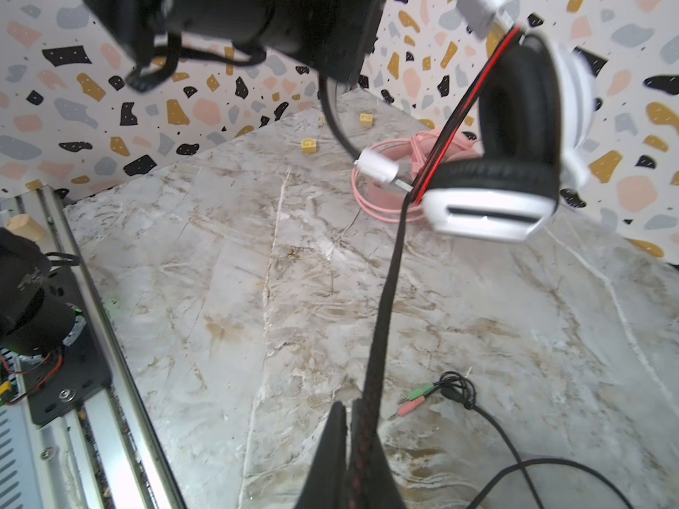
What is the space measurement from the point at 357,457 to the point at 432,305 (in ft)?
1.189

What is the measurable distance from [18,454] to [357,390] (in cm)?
35.0

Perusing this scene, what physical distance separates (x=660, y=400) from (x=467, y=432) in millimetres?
250

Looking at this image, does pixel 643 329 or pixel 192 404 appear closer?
pixel 192 404

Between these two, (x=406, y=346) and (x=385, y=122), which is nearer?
(x=406, y=346)

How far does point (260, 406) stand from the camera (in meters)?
0.332

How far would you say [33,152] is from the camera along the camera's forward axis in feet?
1.643

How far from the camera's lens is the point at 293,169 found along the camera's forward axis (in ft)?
1.900

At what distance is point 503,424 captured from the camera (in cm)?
32.2

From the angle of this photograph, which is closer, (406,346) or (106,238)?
(406,346)

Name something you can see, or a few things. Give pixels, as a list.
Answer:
- ear cups (516,128)
- black cord (382,309)

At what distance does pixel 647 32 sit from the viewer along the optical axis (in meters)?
0.385

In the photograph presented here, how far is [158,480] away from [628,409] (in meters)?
0.527

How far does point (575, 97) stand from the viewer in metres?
0.187

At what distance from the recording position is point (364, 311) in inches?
15.79

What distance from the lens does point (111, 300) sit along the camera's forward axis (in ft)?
1.334

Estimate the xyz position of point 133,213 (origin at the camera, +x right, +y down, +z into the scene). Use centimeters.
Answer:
(-35.0, -6.6, 50.2)

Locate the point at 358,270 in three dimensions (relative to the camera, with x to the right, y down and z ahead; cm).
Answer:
(3.1, 2.3, 44.0)
